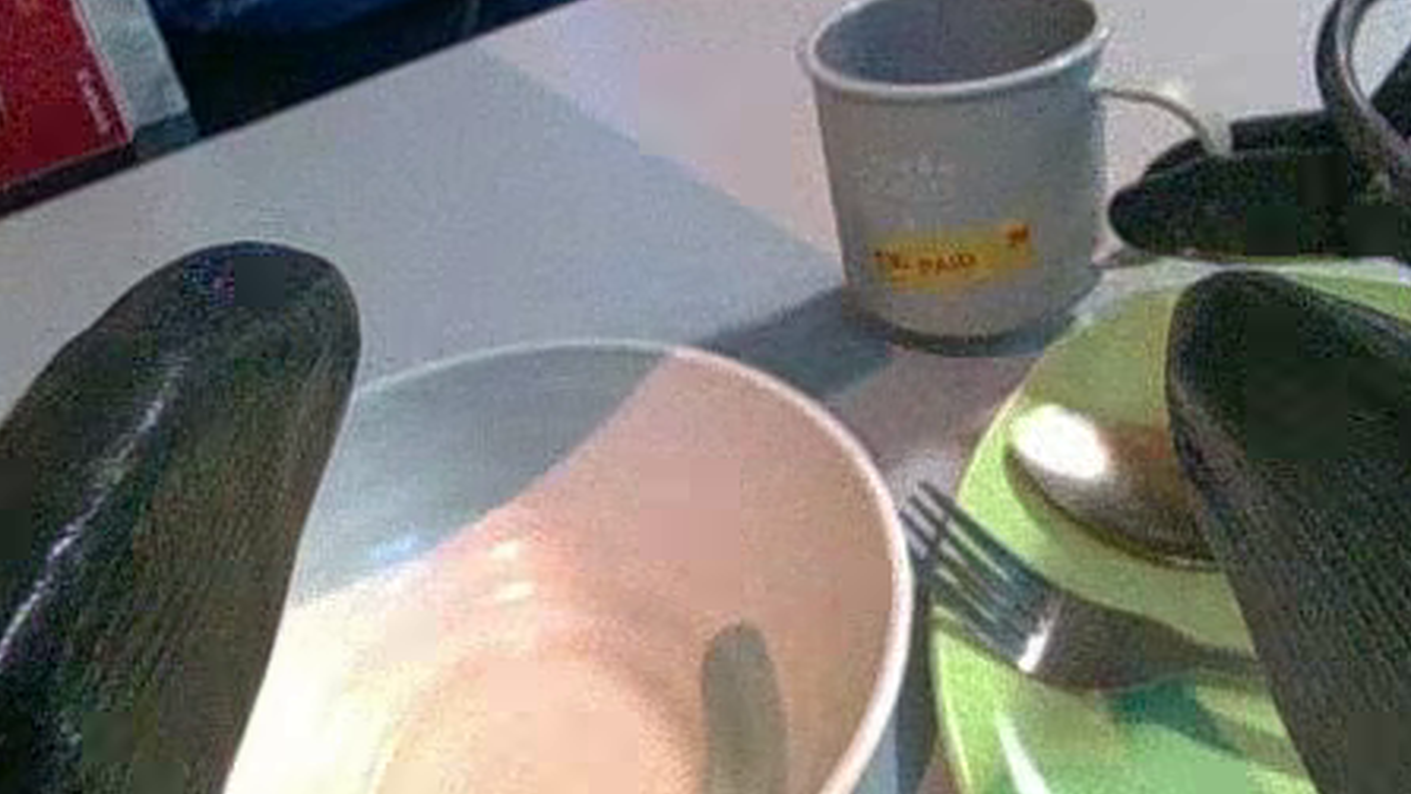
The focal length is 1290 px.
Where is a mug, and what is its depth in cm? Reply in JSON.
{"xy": [960, 96], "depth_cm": 34.0}
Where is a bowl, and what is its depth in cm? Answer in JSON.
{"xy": [580, 694], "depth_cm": 28.2}
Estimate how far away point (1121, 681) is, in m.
0.26
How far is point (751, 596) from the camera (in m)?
0.27
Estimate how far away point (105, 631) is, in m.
0.06
